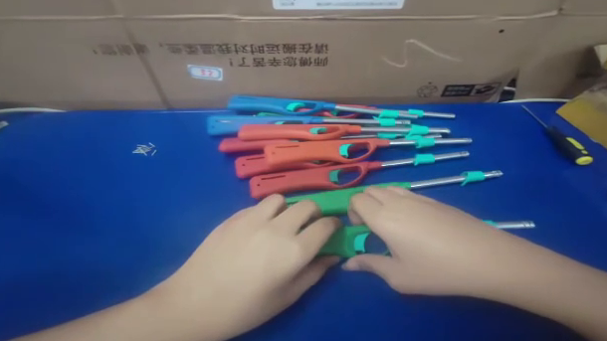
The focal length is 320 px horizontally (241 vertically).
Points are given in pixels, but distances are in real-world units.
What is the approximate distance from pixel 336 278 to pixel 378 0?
36.3 centimetres

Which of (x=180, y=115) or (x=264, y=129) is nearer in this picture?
(x=264, y=129)

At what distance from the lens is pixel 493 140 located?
0.407 m

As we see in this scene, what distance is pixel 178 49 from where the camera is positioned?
1.234 feet

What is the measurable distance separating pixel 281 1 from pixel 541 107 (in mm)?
443

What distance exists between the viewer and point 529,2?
322 millimetres

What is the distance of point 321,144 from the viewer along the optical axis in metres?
0.370

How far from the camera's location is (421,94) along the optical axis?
0.460 metres

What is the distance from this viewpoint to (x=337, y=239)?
0.969 feet

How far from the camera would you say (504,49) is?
14.99 inches

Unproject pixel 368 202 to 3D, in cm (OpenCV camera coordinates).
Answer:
(5.4, 3.4, 27.2)

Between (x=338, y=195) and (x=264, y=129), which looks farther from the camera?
(x=264, y=129)

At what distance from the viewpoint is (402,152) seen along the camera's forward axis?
15.05 inches

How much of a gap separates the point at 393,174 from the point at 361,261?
136mm

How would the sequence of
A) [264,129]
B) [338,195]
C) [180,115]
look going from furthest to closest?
[180,115]
[264,129]
[338,195]

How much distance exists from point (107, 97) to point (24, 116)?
5.03 inches

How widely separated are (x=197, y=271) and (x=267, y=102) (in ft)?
0.977

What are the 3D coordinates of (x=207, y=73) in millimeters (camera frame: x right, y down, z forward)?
(-129, -173, 412)

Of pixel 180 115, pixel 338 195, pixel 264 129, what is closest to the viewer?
pixel 338 195

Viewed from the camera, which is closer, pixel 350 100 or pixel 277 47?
pixel 277 47

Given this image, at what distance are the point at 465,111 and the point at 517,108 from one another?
9.2 cm

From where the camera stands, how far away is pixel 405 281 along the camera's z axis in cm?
23.7

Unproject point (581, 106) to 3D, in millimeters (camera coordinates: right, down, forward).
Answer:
(397, -120, 424)
